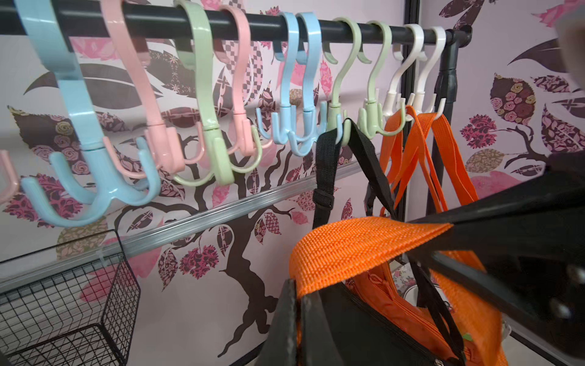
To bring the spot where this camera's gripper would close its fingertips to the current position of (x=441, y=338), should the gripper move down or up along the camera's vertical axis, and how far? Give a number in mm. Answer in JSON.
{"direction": "down", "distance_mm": 198}

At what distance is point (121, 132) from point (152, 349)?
18.35 inches

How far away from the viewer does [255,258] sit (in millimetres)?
579

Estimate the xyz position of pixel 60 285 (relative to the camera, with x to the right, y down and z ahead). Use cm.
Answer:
(-41.2, 18.2, 36.0)

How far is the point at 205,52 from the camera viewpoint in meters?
0.151

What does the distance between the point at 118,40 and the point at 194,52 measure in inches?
1.71

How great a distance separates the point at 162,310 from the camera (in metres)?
0.473

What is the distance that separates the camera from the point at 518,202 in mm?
105

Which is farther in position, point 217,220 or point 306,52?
point 217,220

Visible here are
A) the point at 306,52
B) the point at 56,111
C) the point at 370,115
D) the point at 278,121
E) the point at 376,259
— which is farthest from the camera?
the point at 56,111

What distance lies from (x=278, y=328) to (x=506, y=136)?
2.424 ft

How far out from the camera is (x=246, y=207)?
497mm

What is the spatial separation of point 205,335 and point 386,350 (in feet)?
1.515

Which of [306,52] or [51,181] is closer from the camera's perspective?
[306,52]

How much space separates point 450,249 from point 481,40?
26.78 inches

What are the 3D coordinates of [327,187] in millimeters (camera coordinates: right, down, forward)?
(42, 15, 267)

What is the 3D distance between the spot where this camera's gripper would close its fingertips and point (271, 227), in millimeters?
502

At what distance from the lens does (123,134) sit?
0.362 m

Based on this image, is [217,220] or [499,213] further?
[217,220]

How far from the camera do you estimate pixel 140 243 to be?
40.0cm

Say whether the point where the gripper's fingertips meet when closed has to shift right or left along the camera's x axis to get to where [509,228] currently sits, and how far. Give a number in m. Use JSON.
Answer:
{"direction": "right", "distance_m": 0.103}

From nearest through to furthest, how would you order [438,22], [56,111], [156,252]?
[56,111] → [156,252] → [438,22]

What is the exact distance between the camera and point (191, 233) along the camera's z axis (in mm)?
447

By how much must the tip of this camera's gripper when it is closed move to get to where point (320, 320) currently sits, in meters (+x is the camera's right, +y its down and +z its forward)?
(0.008, -0.005, -0.027)

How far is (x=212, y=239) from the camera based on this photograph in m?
0.501

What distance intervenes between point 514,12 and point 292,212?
0.701m

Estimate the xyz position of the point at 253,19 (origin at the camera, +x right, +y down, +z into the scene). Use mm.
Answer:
(-34, -120, 168)
